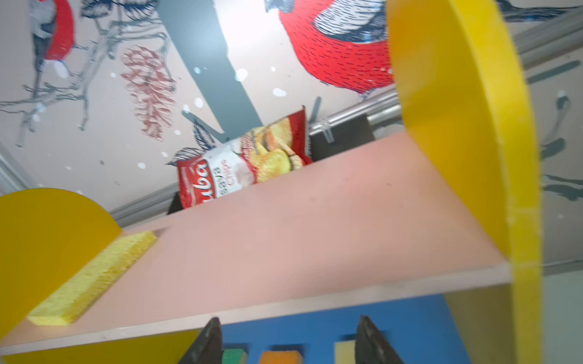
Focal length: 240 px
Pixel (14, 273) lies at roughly 298 mm from the camera.
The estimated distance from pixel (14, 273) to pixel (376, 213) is 434 mm.
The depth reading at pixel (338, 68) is 425 mm.
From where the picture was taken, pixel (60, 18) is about 458 mm away.
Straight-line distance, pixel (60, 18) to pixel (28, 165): 357 mm.
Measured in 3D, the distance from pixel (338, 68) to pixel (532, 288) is 389 mm.
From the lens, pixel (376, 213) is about 182 mm away.
